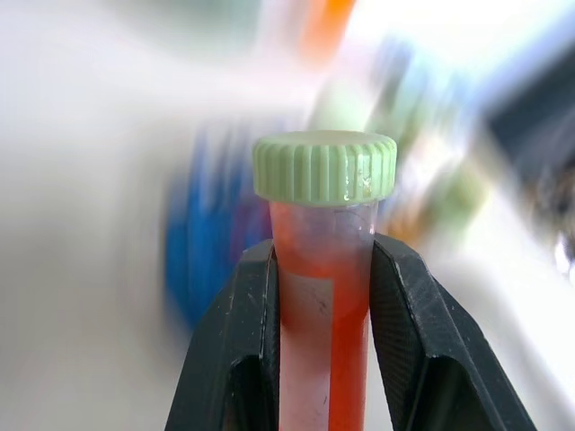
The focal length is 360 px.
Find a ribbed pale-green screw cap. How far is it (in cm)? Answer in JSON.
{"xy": [322, 168], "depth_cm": 7.1}
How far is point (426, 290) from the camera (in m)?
0.069
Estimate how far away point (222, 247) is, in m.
0.214
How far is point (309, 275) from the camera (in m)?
0.081
